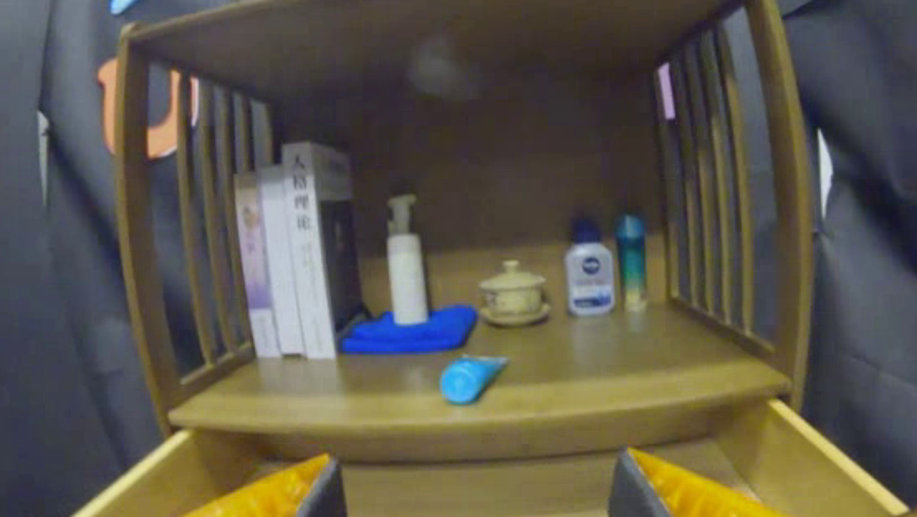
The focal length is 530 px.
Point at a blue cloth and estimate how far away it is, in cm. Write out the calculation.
Position in the image: (376, 333)
Edges: (344, 341), (473, 325)
Apparent size = √((473 − 344)² + (341 − 325)²) = 130 px
Physical size ≈ 15.0 cm
Distance = focal length × physical size ÷ apparent size = 530 × 15.0 ÷ 130 = 61.2 cm
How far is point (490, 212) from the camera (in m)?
0.696
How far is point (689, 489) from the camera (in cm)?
11.4
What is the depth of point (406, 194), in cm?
69.3
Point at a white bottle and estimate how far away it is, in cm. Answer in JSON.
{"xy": [406, 251], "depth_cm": 65.7}
